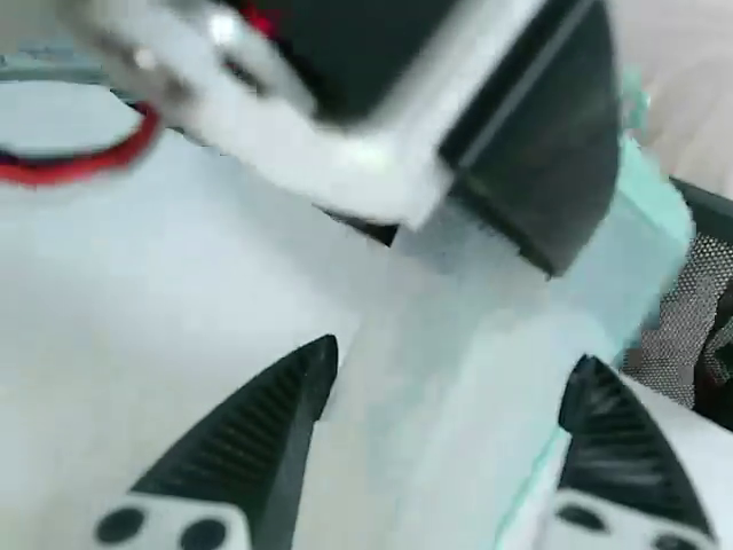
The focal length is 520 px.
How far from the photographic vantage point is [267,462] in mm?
95

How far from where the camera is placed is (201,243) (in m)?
0.46

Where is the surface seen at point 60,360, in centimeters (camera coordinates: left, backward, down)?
(17.9, -31.1, 5.5)

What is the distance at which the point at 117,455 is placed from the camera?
0.27 metres

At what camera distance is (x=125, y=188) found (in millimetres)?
504

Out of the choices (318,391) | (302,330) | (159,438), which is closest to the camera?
(318,391)

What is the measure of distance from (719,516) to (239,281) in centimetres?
38.0

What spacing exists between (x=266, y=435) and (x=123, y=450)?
0.21 meters

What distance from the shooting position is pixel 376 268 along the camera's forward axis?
0.50 metres

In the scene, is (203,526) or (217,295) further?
(217,295)

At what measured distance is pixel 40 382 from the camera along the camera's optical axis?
29.4 cm

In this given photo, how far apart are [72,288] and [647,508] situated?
0.38 m

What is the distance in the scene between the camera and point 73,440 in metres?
0.27

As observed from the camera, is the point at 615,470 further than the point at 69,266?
No

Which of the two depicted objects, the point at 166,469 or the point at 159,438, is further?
the point at 159,438

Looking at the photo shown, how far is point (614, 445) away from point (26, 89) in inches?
30.25

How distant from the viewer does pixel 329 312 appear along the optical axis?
42.2 centimetres

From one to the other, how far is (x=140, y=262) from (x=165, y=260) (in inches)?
0.75

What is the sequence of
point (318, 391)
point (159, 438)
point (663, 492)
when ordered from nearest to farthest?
point (663, 492) < point (318, 391) < point (159, 438)

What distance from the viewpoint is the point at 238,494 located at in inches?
3.43

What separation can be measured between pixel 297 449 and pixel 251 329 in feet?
0.93

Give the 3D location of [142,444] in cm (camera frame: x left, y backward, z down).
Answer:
(11.6, -27.9, 9.4)

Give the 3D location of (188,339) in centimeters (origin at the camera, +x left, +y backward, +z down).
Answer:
(11.7, -35.6, 5.0)
